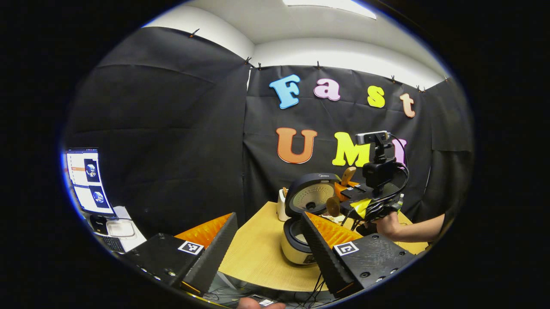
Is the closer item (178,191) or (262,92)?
(178,191)

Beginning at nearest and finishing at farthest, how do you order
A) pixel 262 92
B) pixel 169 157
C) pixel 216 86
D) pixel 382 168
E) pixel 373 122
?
pixel 382 168, pixel 169 157, pixel 216 86, pixel 373 122, pixel 262 92

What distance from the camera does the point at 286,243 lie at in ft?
1.296

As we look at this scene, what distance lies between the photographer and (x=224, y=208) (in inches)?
38.38

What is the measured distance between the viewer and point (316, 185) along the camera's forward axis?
45.3 centimetres

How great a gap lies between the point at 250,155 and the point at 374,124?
1.088m

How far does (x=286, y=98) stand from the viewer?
1060mm

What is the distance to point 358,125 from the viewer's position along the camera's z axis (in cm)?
94.2

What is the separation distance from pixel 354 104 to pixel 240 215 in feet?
4.880

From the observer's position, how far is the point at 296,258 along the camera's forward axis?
1.129 feet

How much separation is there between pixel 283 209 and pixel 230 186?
0.507 metres

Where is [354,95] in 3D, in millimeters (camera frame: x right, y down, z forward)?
(665, -584, 908)

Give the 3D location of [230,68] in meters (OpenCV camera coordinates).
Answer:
(-0.359, -0.808, 0.841)

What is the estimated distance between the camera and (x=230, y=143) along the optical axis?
0.996 m

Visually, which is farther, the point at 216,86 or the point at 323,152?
the point at 323,152

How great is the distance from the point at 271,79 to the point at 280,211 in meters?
1.199

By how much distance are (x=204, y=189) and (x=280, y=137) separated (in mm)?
728

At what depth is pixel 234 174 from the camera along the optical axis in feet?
3.467

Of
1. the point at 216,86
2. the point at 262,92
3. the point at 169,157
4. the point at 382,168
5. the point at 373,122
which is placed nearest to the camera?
the point at 382,168

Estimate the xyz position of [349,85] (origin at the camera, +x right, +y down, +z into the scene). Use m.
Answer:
(0.634, -0.692, 0.904)

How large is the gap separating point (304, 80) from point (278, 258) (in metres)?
1.384

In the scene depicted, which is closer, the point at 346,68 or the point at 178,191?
the point at 178,191

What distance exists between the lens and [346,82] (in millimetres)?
904
